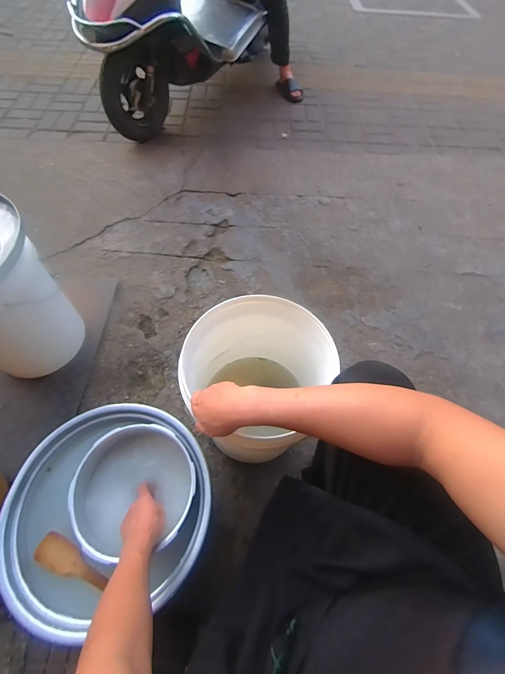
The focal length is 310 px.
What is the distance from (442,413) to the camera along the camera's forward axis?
0.352 metres

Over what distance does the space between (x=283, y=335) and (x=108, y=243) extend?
89.0 centimetres

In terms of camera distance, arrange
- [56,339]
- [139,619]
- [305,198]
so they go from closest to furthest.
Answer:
[139,619]
[56,339]
[305,198]

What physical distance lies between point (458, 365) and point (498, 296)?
1.228 ft

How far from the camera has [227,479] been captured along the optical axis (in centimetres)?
81.7

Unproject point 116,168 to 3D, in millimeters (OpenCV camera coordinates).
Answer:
(-631, -781, 1440)

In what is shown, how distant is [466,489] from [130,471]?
26.60 inches

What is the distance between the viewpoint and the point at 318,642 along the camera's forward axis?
365mm

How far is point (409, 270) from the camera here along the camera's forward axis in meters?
1.232

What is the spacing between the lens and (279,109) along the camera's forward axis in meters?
1.773

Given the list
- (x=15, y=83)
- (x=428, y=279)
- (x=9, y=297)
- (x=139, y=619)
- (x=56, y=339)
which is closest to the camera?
(x=139, y=619)

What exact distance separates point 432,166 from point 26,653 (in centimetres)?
227.6

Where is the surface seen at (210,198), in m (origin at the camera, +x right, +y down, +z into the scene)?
(-0.187, -0.613, 1.371)

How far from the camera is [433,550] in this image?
1.303 feet

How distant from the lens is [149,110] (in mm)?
1480

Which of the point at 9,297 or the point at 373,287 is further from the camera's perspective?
the point at 373,287

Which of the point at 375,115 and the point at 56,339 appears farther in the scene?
the point at 375,115

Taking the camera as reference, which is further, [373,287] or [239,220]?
[239,220]

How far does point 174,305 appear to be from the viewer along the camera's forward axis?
1.106 meters

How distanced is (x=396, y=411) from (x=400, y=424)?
0.016m

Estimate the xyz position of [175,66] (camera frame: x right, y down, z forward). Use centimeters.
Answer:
(-34.4, -121.1, 138.9)

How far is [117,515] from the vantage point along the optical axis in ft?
2.244

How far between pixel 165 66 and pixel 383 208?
1.162 metres
